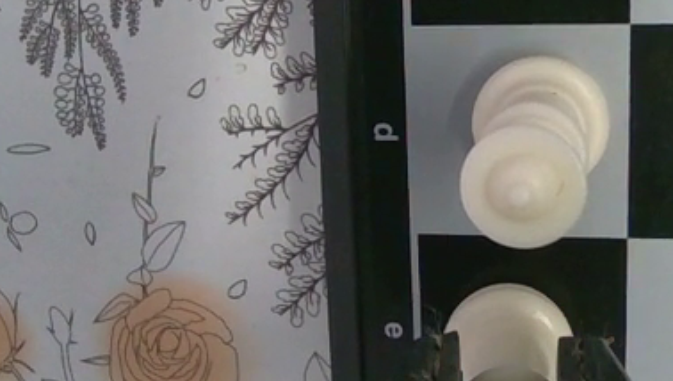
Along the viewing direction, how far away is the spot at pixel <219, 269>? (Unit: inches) 6.0
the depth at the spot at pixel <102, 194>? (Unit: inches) 6.1
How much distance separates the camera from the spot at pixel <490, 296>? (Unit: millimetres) 116
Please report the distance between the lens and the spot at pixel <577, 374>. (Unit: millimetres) 78
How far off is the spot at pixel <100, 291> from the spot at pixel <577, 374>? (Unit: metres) 0.106
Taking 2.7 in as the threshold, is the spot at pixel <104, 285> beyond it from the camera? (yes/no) Yes.
